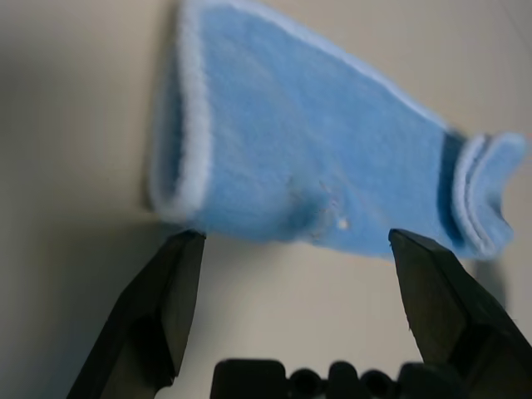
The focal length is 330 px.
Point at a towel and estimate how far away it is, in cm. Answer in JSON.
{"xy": [285, 141], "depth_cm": 15.2}
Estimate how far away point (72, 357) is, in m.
0.11
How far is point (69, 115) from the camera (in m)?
0.12
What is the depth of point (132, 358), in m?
0.07
